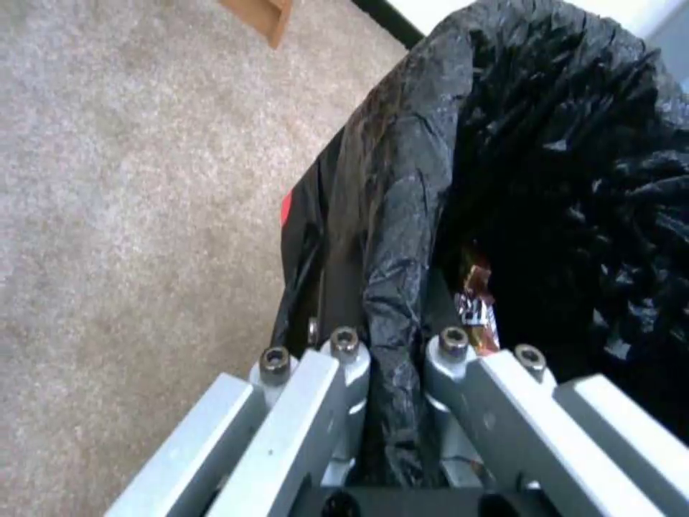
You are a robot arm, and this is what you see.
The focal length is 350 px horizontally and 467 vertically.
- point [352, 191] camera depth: 13.1 centimetres
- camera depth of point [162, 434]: 32.2 centimetres
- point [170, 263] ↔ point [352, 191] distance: 32.3 centimetres
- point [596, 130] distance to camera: 18.1 centimetres
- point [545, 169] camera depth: 19.6 centimetres
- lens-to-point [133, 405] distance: 31.7 centimetres
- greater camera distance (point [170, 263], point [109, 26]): point [109, 26]
